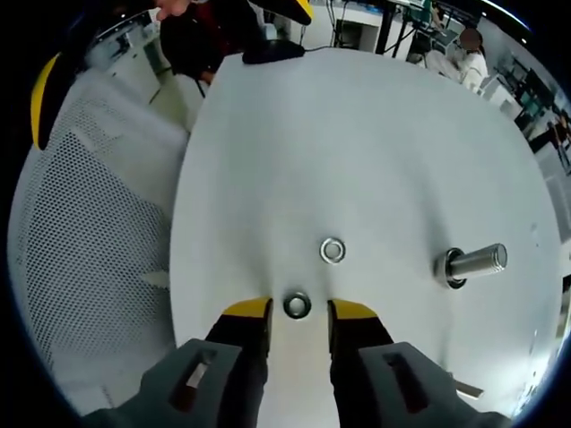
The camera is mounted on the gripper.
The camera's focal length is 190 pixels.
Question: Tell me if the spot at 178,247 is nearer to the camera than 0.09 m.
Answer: no

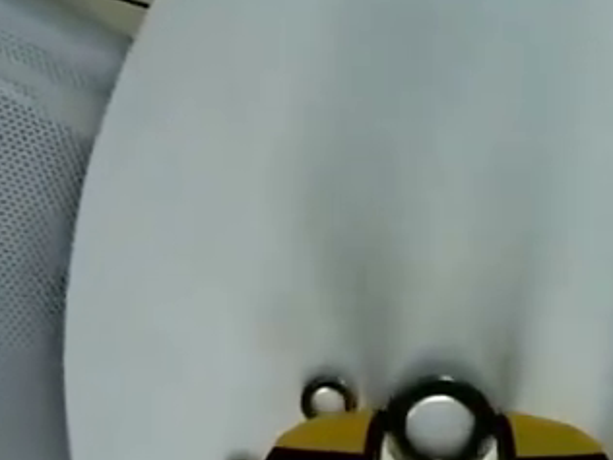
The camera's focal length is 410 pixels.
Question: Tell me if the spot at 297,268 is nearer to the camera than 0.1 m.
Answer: no

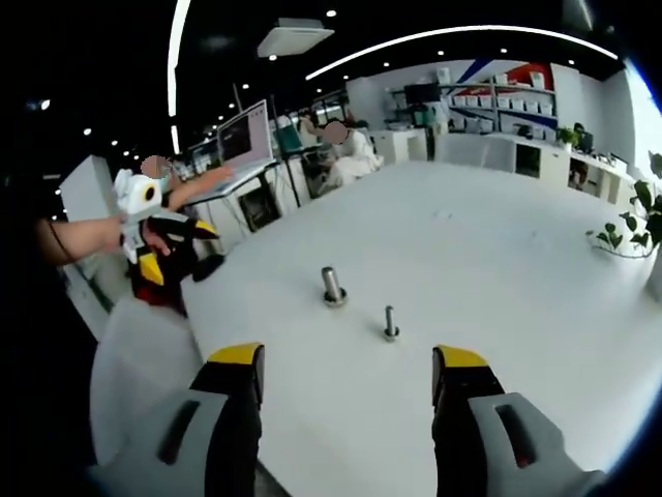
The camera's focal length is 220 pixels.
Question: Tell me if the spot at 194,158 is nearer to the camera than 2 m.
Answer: no

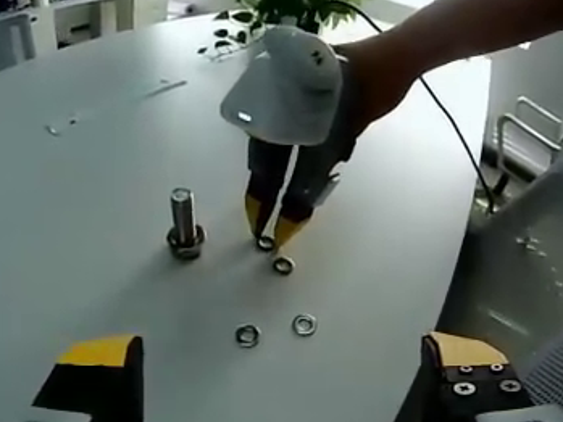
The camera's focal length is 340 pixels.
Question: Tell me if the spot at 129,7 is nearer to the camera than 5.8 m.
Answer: yes

